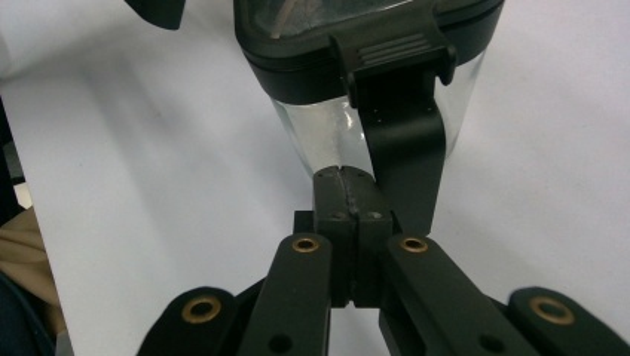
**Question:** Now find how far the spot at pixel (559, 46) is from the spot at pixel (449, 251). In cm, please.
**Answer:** About 12.5 cm

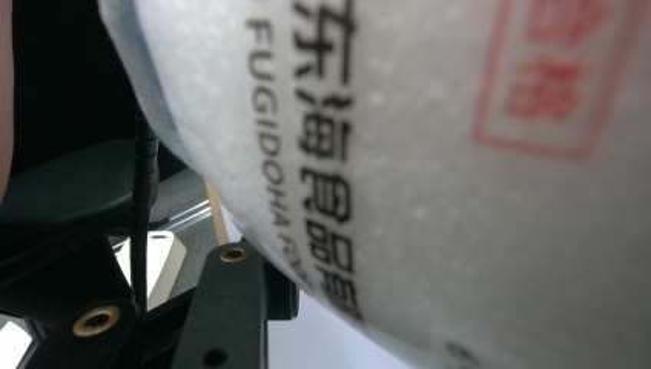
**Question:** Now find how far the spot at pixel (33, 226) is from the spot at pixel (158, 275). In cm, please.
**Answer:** About 93.2 cm

